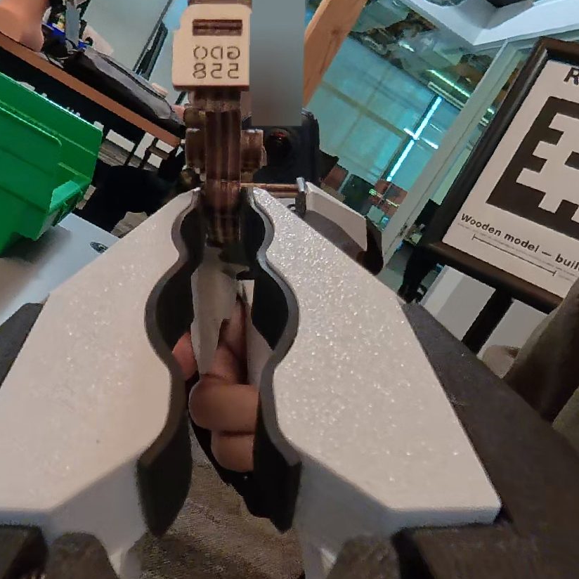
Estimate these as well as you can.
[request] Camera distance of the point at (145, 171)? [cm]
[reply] Looks like 217.1 centimeters.
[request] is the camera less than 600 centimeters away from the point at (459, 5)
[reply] Yes
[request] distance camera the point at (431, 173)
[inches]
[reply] 158.4 inches.
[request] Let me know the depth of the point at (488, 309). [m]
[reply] It's roughly 0.739 meters from the lens.
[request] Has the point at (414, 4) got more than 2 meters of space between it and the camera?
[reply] Yes
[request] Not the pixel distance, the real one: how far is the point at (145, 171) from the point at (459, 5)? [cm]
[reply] About 317.1 centimeters apart.
